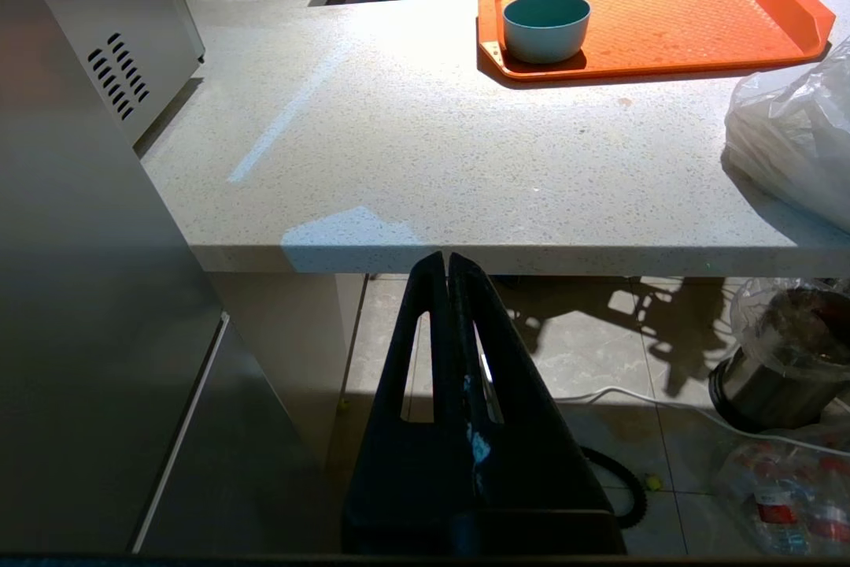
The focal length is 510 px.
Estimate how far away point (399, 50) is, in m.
0.733
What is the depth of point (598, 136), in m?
0.549
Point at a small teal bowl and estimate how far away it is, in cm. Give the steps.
Pixel: (532, 44)
Opposite edges: (504, 32), (585, 32)
Size in the image = 585 - 504 = 81 px
Actual size ≈ 10.0 cm
Distance from the camera = focal length × actual size / size in the image = 510 × 10.0 / 81 = 63.0 cm
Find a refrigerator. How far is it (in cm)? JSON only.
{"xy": [98, 439], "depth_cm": 31.5}
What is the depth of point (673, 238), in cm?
44.3
